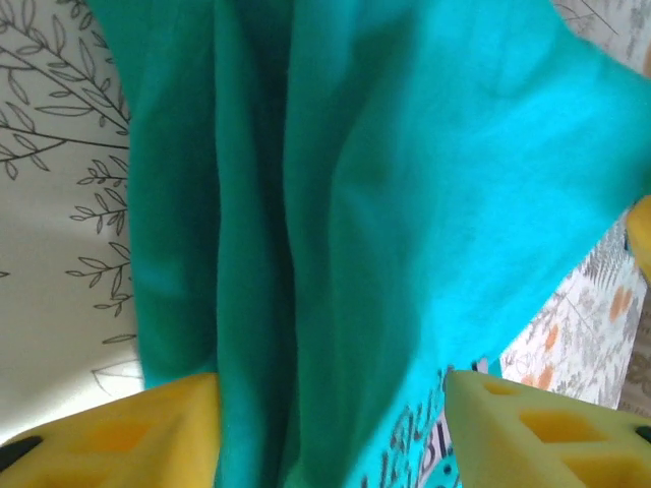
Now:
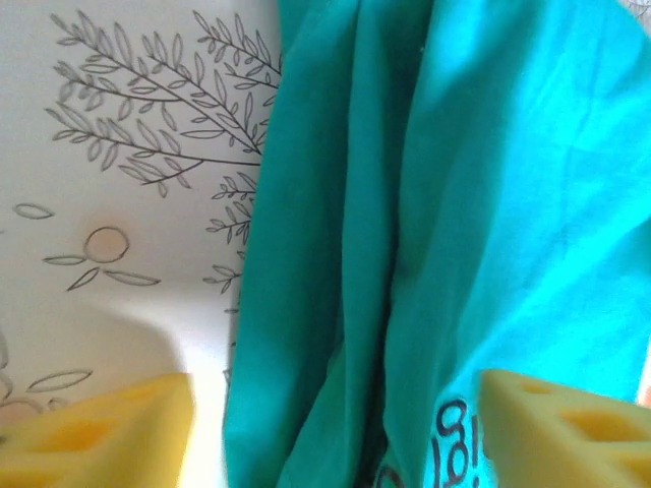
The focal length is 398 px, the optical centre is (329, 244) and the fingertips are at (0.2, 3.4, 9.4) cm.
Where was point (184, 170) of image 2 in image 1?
[40, 150]
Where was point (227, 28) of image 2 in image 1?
out of view
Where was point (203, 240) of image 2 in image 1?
[67, 229]
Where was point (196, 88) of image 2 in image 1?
[55, 58]
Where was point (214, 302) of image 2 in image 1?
[80, 296]
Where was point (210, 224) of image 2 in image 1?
[74, 211]
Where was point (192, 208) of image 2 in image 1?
[52, 193]
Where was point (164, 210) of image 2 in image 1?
[14, 194]
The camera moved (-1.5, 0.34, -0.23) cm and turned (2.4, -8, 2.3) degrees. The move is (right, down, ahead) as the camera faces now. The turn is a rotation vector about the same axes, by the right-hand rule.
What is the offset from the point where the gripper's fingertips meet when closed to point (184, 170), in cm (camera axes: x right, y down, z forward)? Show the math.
Same point in image 1: (40, 150)
Lens distortion: small
Corrected for the turn = (40, 150) rotated by (-2.4, 8, -2.3) degrees = (117, 184)
Disparity in x = 117 - 184 = -67 px
Pixels from centre = 117 - 329 = -212 px
Depth = (focal length · move right - pixels from centre · move ahead) / disparity = (398 · (-1.5) - (-212) · (-0.23)) / (-67) = (-597 - 48.76) / (-67) = -645.76 / (-67) = 9.6 cm
Right of the camera = (x - centre x) · depth / focal length = (184 - 329) · 9.6 / 398 = -3.5 cm
Down from the camera = (y - centre y) · depth / focal length = (170 - 244) · 9.6 / 398 = -1.8 cm
From the fingertips = (right, down, depth) - fingertips = (-3.5, -1.8, 9.6) - (0.2, 3.4, 9.4) = (-3.7, -5.2, 0.2) cm
Between the fingers? no
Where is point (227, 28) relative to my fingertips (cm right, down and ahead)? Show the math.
Same point in image 1: out of view, so can't triangulate
Estimated depth ≈ 9.4 cm
Right of the camera = (x - centre x) · depth / focal length = (227 - 329) · 9.4 / 398 = -2.4 cm
Down from the camera = (y - centre y) · depth / focal length = (28 - 244) · 9.4 / 398 = -5.1 cm
From the fingertips = (right, down, depth) - fingertips = (-2.4, -5.1, 9.4) - (0.2, 3.4, 9.4) = (-2.6, -8.5, 0.0) cm
Between the fingers? no
